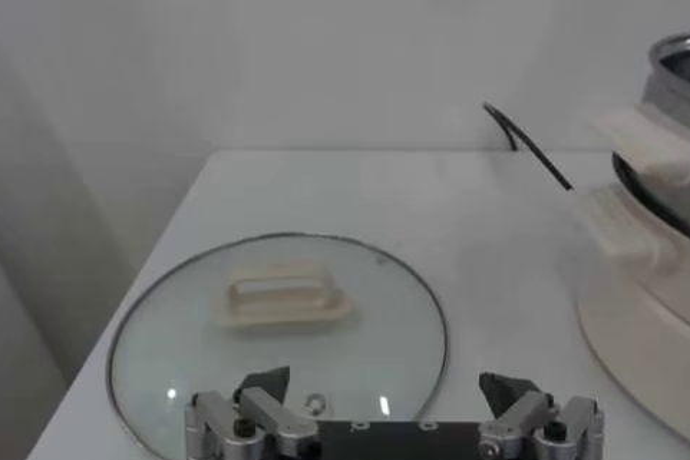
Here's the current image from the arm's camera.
| the cream handle near (284, 300) grasp width | 5 centimetres. |
| longest side of the cream handle near (284, 300) | 9 centimetres. |
